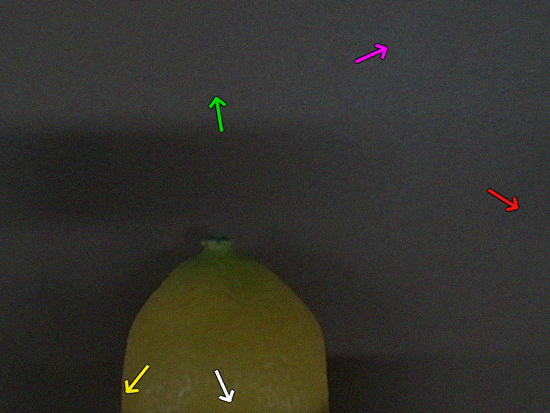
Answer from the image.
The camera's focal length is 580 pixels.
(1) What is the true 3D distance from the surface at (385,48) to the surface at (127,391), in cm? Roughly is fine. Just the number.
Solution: 12
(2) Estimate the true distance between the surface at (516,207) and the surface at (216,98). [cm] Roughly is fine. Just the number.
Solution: 10
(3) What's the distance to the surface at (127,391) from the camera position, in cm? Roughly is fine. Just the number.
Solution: 15
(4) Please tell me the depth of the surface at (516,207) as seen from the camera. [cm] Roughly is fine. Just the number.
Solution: 18
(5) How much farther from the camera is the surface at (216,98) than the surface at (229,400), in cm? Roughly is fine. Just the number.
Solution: 4
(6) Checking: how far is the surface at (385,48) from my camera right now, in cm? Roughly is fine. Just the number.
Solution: 17
